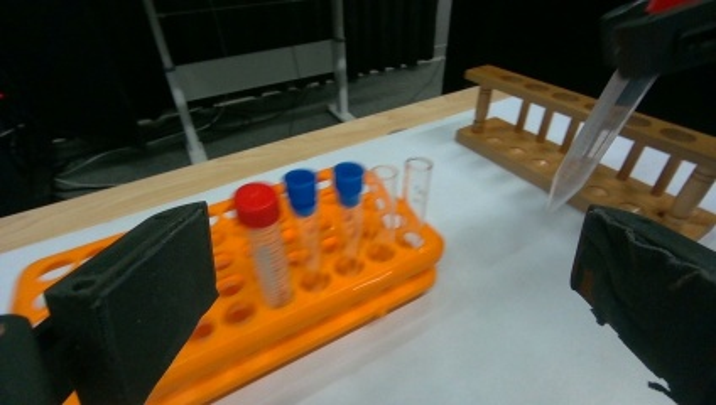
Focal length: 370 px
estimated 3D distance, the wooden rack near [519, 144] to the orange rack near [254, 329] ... 34.1 centimeters
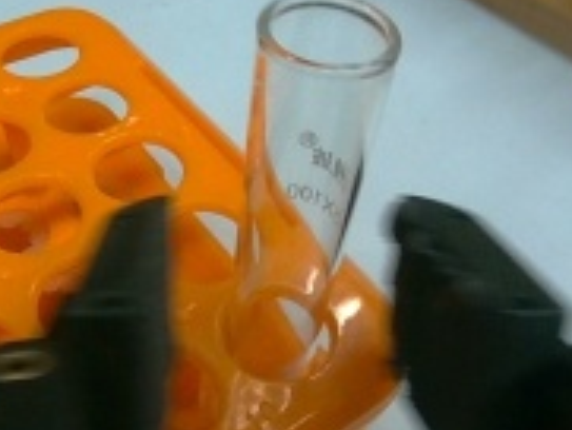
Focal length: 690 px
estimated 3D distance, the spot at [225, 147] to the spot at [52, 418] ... 8.6 centimeters
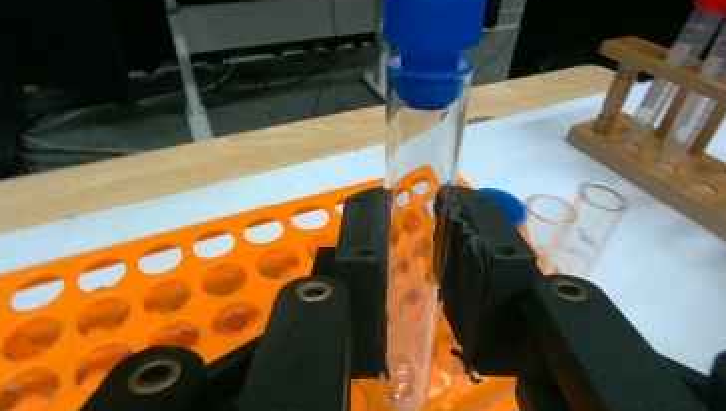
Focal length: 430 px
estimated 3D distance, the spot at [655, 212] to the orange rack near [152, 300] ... 31.4 centimeters
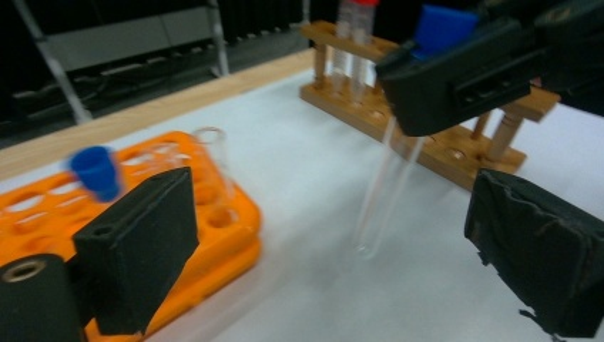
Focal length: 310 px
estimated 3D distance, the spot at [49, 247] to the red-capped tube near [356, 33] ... 28.3 centimeters
